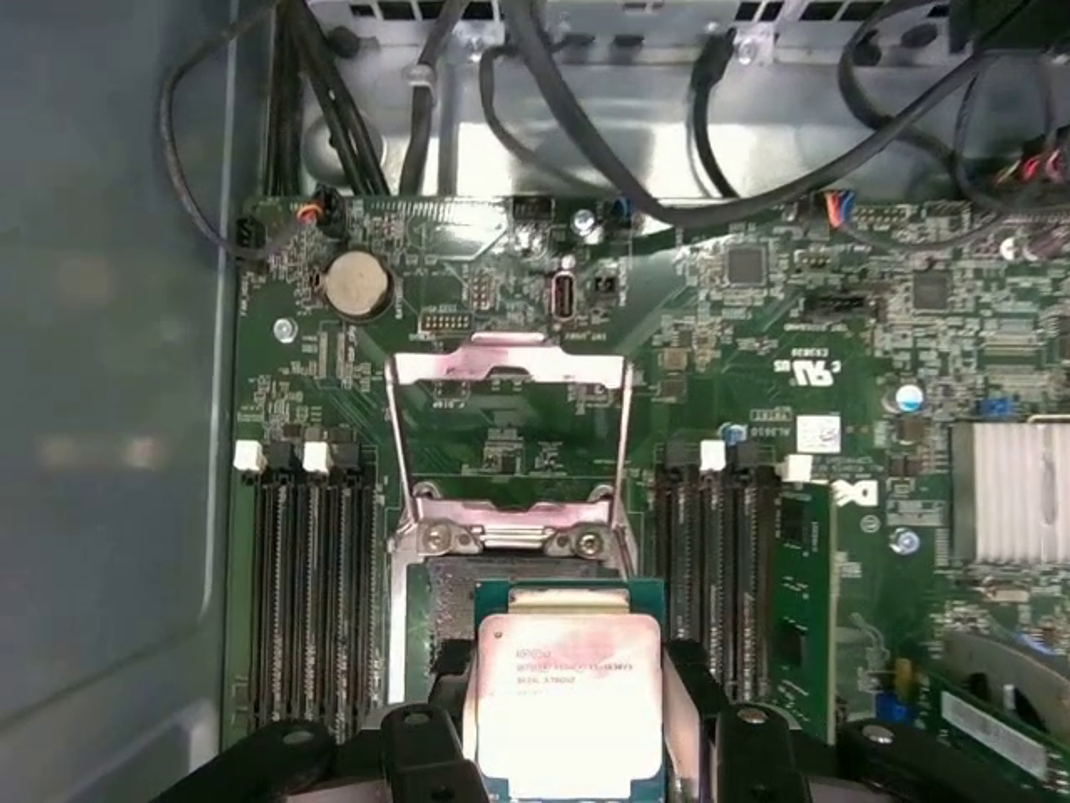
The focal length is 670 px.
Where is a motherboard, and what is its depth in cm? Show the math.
Location: (774, 417)
Opposite edges: (234, 464), (1059, 503)
Apparent size = sqrt((1059 - 234)**2 + (503 - 464)**2) = 826 px
Real size ~ 24.2 cm
Depth = focal length * real size / apparent size = 670 * 24.2 / 826 = 19.6 cm
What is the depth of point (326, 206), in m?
0.198
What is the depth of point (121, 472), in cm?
16.1
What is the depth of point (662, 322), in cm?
20.9
